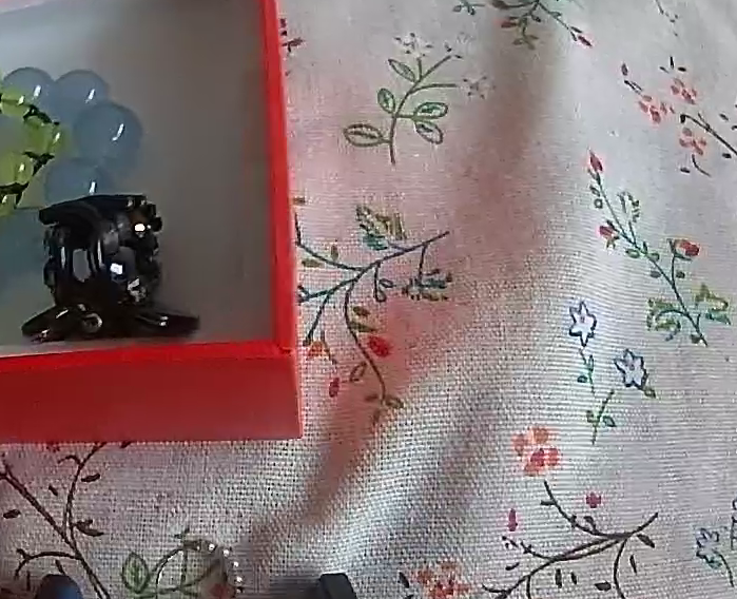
> For this image, determine the depth of pixel (x=574, y=51). Tell me briefly.
Close to 17.5 cm.
> For this image, determine the depth of pixel (x=141, y=226). Tell me briefly.
Close to 8.5 cm.
> For this image, determine the depth of pixel (x=46, y=151). Tell me briefly.
Close to 9.8 cm.
> For this image, determine the depth of pixel (x=288, y=8). Tell me briefly.
Close to 17.1 cm.
> For this image, determine the depth of pixel (x=45, y=578). Tell me briefly.
Close to 9.8 cm.
> For this image, determine the depth of pixel (x=578, y=199). Tell me briefly.
Close to 15.4 cm.
